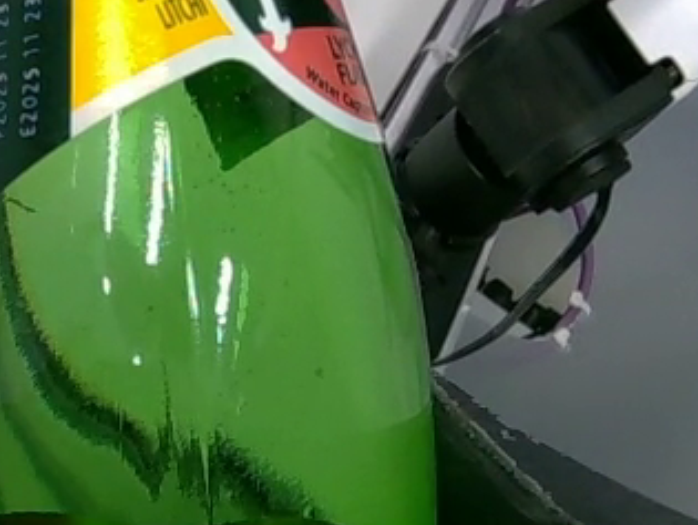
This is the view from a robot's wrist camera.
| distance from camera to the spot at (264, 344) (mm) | 87 |
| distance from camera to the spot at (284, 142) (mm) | 91 |
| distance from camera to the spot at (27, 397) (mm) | 84 |
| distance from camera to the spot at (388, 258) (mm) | 102 |
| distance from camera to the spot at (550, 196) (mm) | 409 |
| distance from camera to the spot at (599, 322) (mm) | 541 |
